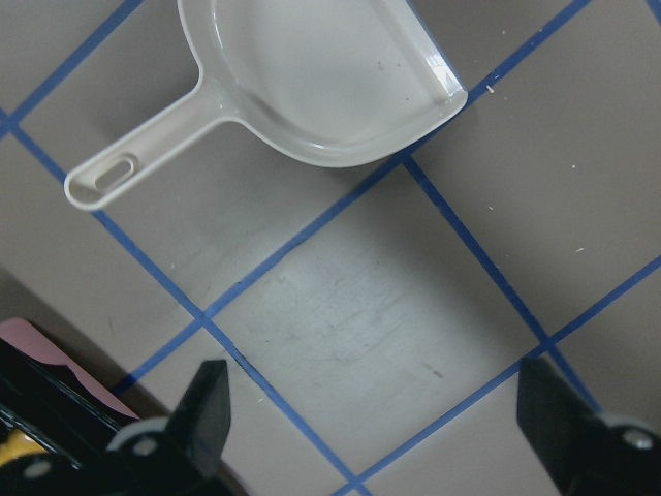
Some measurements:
hey which is further back, pixel (388, 93) or pixel (451, 415)
Format: JSON
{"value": "pixel (451, 415)"}

Estimate the camera's range to pixel (192, 225). Measure in m. A rough figure will do. Format: JSON
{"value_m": 0.43}

What's the distance from my viewpoint to pixel (260, 226) in m? A rough figure will do. Format: JSON
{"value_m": 0.43}

For this image, is pixel (214, 340) less than 0.9 meters away from the camera? Format: JSON
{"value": true}

In this picture, how far from the camera is pixel (523, 191) in m? A rough figure will do. Format: JSON
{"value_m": 0.44}

Checking: how far is pixel (58, 74) from my camera right now in m? A rough figure will do. Format: JSON
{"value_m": 0.40}

How much distance lies between pixel (192, 225) and pixel (388, 93), point to point in m? A rough figure will do. Format: JSON
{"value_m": 0.21}

